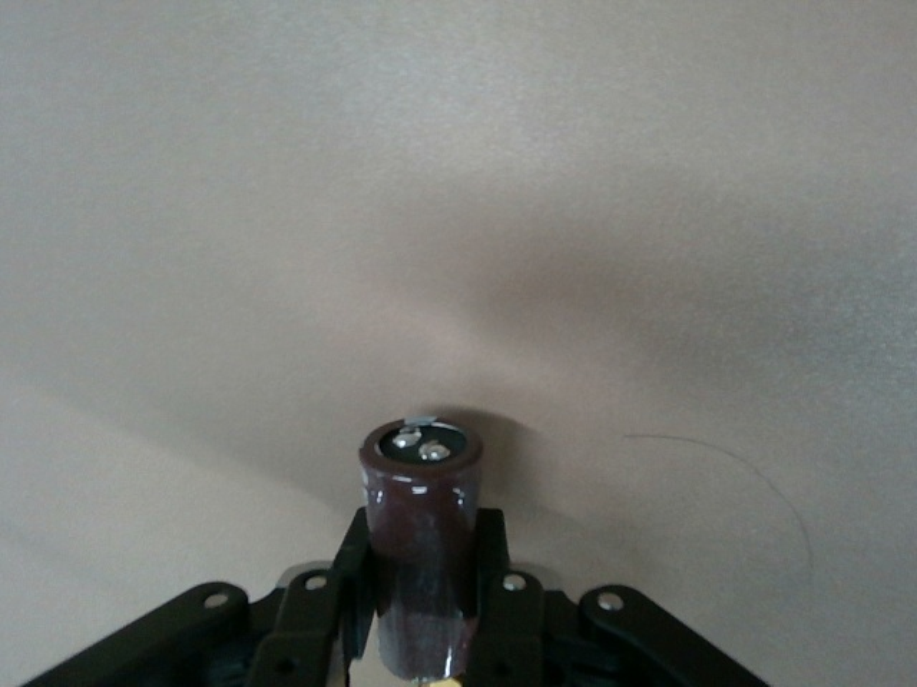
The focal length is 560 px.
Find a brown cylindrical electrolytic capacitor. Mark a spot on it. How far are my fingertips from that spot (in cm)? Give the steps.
Where the fingertips would meet: at (428, 559), depth ~ 16.4 cm
Brown cylindrical electrolytic capacitor: at (421, 461), depth ~ 13.2 cm
Forward = object depth - fingertip depth = 13.2 - 16.4 = -3.2 cm
Right of the fingertips ~ 0.1 cm
Down from the fingertips ~ -3.6 cm
Distance = sqrt(forward**2 + right**2 + down**2) = sqrt((-3.2)**2 + 0.1**2 + (-3.6)**2) = 4.8 cm
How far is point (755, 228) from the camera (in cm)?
13.1
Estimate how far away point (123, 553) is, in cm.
20.4
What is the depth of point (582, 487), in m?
0.159
